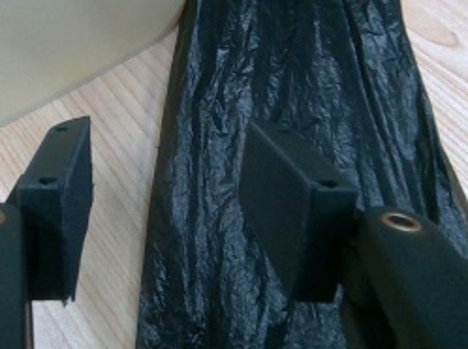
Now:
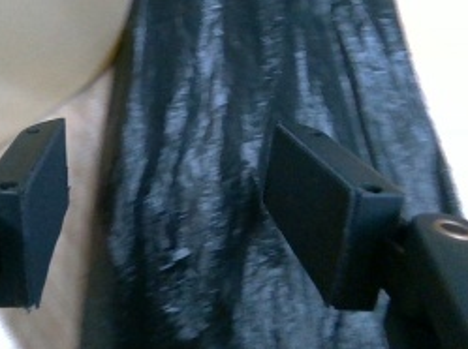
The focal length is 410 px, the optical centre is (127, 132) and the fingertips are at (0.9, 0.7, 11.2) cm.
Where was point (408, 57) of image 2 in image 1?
[401, 25]
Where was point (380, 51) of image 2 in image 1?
[380, 22]
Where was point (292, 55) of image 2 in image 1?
[311, 22]
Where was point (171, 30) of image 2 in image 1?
out of view
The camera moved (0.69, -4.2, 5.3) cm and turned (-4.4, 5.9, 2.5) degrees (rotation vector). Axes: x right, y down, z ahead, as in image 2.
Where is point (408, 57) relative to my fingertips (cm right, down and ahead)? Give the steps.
Same point in image 1: (401, 25)
Lens distortion: small
With the camera's turn undone = (401, 25) rotated by (4.4, -5.9, -2.5) degrees = (344, -12)
Shift in y = -12 − 57 = -69 px
Pixels from centre = -12 − 132 = -144 px
Depth = (focal length × move down − pixels from centre × move ahead) ÷ shift = (410 × (-4.2) − (-144) × 5.3) ÷ (-69) = (-1722 − (-763.2)) ÷ (-69) = -958.8 ÷ (-69) = 13.9 cm
Right of the camera ≈ 9.7 cm
Down from the camera ≈ -2.6 cm
Offset = (right, down, depth) − fingertips = (9.7, -2.6, 13.9) − (0.9, 0.7, 11.2) = (8.8, -3.3, 2.7) cm
Between the fingers? no
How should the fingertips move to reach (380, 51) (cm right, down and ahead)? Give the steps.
Same point in image 1: (380, 22)
Lens distortion: small
With the camera's turn undone = (380, 22) rotated by (4.4, -5.9, -2.5) degrees = (325, -15)
Shift in y = -15 − 51 = -66 px
Pixels from centre = -15 − 132 = -147 px
Depth = (focal length × move down − pixels from centre × move ahead) ÷ shift = (410 × (-4.2) − (-147) × 5.3) ÷ (-66) = (-1722 − (-779.1)) ÷ (-66) = -942.9 ÷ (-66) = 14.3 cm
Right of the camera = (x − centre x) × depth ÷ focal length = (380 − 127) × 14.3 ÷ 410 = 8.8 cm
Down from the camera = (y − centre y) × depth ÷ focal length = (51 − 132) × 14.3 ÷ 410 = -2.8 cm
Offset = (right, down, depth) − fingertips = (8.8, -2.8, 14.3) − (0.9, 0.7, 11.2) = (7.9, -3.5, 3.1) cm
Between the fingers? no
